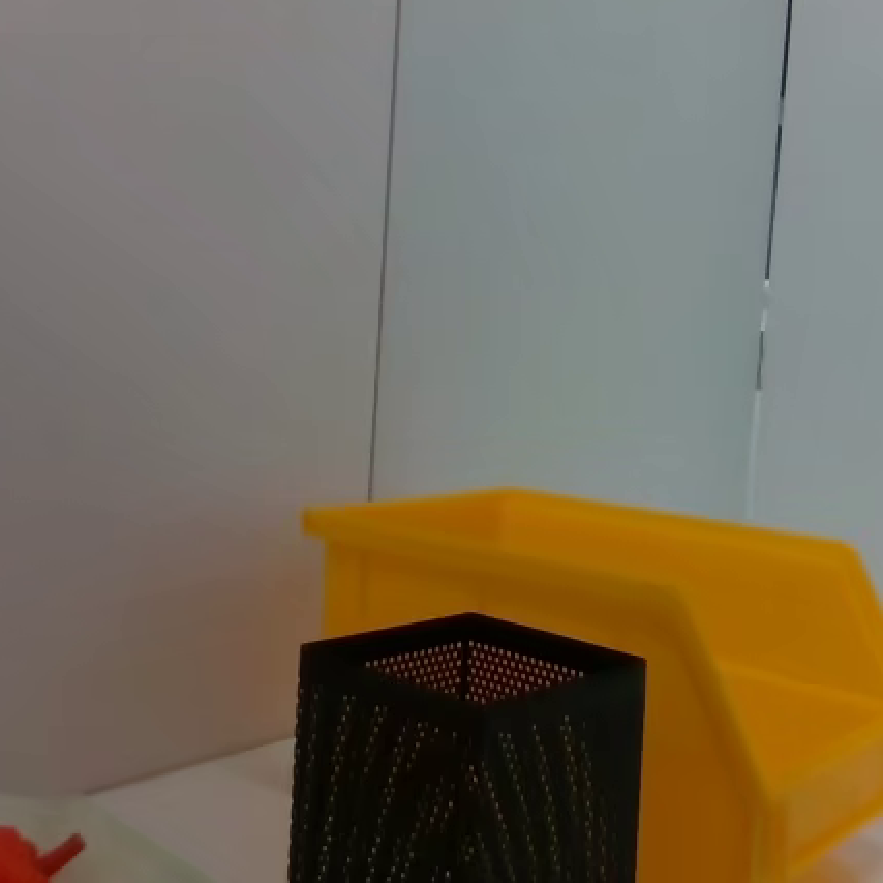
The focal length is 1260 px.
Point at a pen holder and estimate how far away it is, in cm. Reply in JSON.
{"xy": [466, 757], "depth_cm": 31.0}
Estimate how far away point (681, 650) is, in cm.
40.9
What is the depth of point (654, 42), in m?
0.781
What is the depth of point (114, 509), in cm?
50.9
